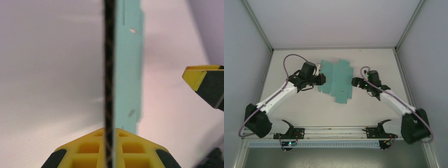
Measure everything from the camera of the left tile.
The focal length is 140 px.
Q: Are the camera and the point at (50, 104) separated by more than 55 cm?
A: No
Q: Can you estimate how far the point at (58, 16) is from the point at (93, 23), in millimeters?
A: 81 mm
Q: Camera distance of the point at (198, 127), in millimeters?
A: 457 mm
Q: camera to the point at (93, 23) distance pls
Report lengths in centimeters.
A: 33.1 cm
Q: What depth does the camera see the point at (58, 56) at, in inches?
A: 10.8 in
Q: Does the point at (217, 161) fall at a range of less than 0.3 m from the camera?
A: No
